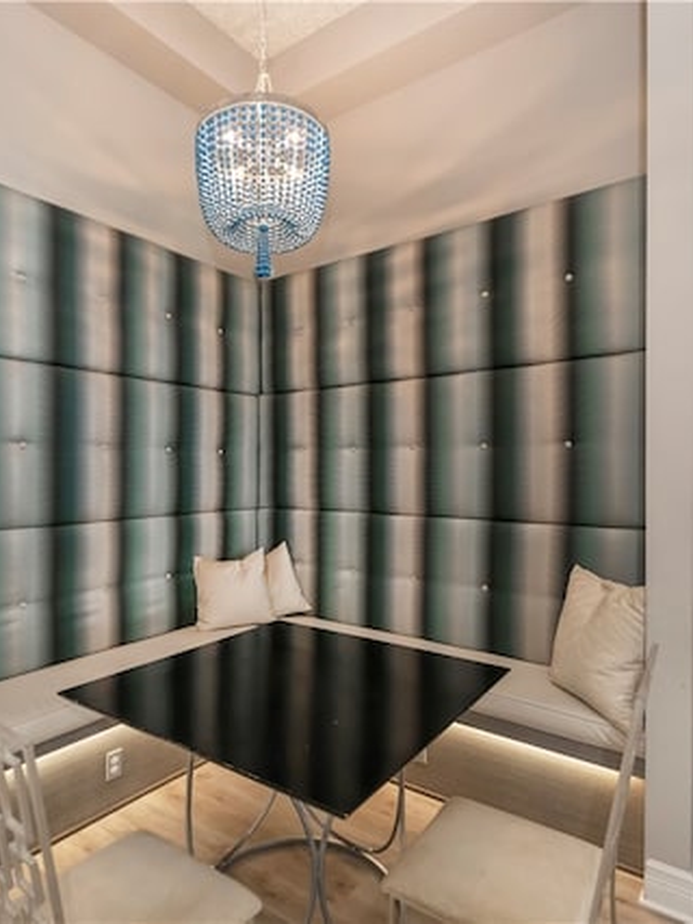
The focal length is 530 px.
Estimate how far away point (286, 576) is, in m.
2.79
